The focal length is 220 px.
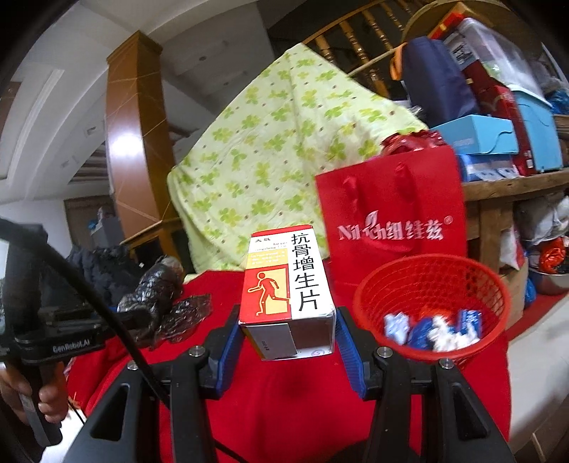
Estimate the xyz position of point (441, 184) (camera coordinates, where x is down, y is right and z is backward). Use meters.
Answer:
(-0.117, 0.272, -0.305)

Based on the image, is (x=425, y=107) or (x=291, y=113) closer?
(x=425, y=107)

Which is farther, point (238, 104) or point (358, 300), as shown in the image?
point (238, 104)

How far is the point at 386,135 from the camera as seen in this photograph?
586 mm

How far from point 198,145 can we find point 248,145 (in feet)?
1.214

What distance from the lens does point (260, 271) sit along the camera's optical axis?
0.125 metres

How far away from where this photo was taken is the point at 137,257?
121.8 cm

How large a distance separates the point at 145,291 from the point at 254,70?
12.337 ft

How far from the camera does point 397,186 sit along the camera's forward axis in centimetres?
37.0

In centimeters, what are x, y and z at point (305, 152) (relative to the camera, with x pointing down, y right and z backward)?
(-46.8, 8.3, -96.8)

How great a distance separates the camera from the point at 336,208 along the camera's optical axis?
0.517m

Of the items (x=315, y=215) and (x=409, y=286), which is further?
(x=315, y=215)

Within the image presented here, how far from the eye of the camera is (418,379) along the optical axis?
61 mm

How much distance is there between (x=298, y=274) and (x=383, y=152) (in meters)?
0.569

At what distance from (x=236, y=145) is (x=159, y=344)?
126.5 centimetres

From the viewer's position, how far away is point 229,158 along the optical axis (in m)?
1.216

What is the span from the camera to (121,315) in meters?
0.153
